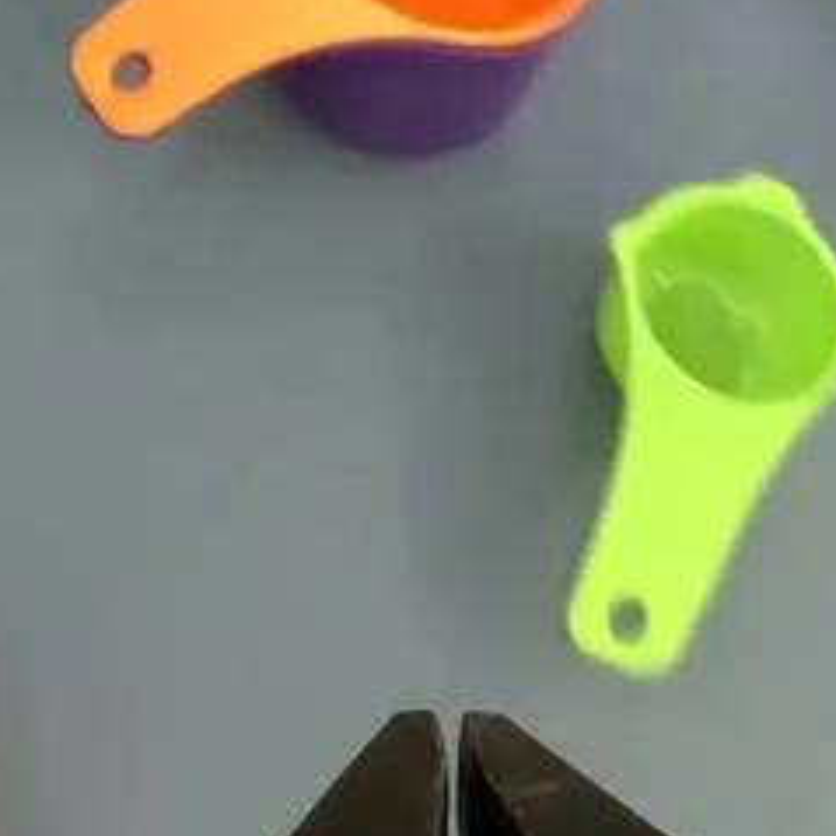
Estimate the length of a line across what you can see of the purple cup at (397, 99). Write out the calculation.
True size ≈ 6.5 cm
Opposite edges: (289, 104), (523, 94)
Size in pixels = √((523 − 289)² + (104 − 94)²) = 234 px
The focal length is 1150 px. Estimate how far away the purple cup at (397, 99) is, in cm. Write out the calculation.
Depth = focal length × true size / size in pixels = 1150 × 6.5 / 234 = 31.9 cm
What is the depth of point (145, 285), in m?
0.30
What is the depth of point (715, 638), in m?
0.30
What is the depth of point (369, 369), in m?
0.31
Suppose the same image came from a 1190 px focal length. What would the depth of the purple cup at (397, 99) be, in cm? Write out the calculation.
Depth = focal length × true size / size in pixels = 1190 × 6.5 / 234 = 33.1 cm
